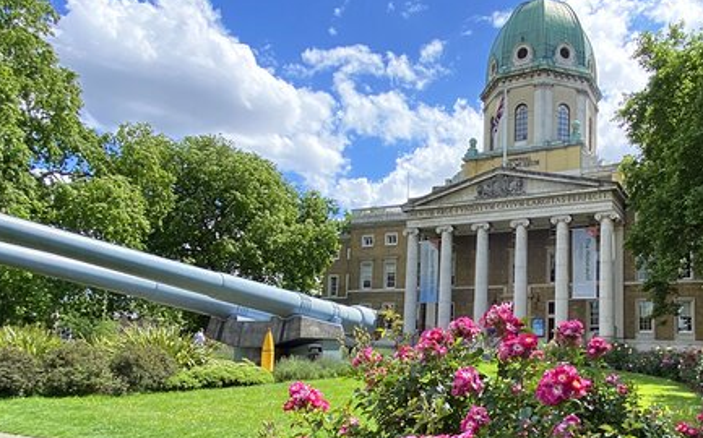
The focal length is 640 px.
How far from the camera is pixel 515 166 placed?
47.7 metres

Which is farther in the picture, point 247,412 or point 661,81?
point 661,81

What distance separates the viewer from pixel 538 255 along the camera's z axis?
49.8 m

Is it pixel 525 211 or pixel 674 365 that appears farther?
pixel 525 211

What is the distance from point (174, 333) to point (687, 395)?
14064 millimetres

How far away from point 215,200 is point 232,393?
89.9 feet

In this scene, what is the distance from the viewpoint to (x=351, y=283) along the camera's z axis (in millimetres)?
60044

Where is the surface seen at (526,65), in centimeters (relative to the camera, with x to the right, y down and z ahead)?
(1500, -1306, 5351)

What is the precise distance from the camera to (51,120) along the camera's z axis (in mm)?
26533

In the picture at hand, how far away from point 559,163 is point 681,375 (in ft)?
105

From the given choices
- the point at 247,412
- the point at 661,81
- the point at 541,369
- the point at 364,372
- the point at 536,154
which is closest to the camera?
the point at 541,369

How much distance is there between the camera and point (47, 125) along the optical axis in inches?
1036

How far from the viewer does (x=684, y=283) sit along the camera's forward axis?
42846 mm

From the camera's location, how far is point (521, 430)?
2.81 meters

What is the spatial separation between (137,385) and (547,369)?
1362 centimetres

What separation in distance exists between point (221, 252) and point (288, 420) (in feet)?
97.0

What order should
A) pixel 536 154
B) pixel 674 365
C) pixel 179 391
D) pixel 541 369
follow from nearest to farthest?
1. pixel 541 369
2. pixel 179 391
3. pixel 674 365
4. pixel 536 154

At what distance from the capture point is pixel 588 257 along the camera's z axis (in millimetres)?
43031

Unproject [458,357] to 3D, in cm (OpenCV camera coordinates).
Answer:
(66, 85, 387)

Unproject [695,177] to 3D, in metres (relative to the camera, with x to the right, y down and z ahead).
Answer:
(13.92, -1.68, 24.61)

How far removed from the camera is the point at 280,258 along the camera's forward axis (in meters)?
41.1

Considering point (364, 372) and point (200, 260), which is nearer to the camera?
point (364, 372)

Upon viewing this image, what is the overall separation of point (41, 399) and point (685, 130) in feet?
76.9
